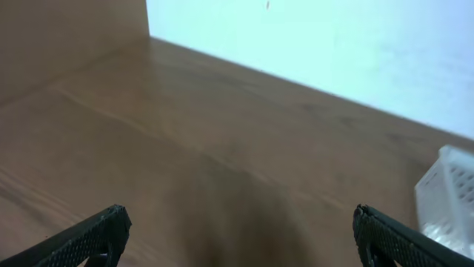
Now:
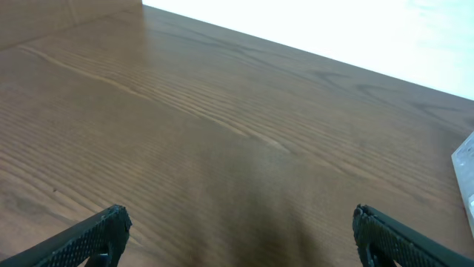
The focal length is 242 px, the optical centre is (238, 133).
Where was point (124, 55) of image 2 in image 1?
[135, 92]
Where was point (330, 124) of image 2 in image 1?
[313, 158]
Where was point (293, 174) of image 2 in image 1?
[277, 206]
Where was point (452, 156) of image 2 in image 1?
[415, 187]
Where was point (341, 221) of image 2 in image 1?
[314, 248]
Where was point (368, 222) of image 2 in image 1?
on the gripper
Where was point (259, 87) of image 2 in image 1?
[253, 122]
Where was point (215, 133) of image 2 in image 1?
[213, 169]
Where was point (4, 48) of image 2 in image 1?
[34, 88]
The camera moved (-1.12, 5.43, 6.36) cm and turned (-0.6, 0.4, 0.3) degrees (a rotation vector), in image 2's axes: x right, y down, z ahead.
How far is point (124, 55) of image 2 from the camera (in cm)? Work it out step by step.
In image 1: (135, 92)
Lens distortion: small
Without the rotation = (135, 92) rotated by (0.6, -0.4, -0.3) degrees = (133, 90)
Disparity in y = 90 - 55 = 35 px
Pixels from centre = 90 - 133 = -43 px
Depth = (focal length · move down - pixels from centre · move ahead) / disparity = (242 · 5.43 - (-43) · 6.36) / 35 = (1314.06 - (-273.48)) / 35 = 1587.54 / 35 = 45.4 cm
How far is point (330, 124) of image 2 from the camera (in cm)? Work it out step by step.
In image 1: (313, 158)
Lens distortion: small
Without the rotation = (313, 158) rotated by (0.6, -0.4, -0.3) degrees = (311, 155)
Disparity in y = 155 - 124 = 31 px
Pixels from centre = 155 - 133 = 22 px
Depth = (focal length · move down - pixels from centre · move ahead) / disparity = (242 · 5.43 - 22 · 6.36) / 31 = (1314.06 - 139.92) / 31 = 1174.14 / 31 = 37.9 cm
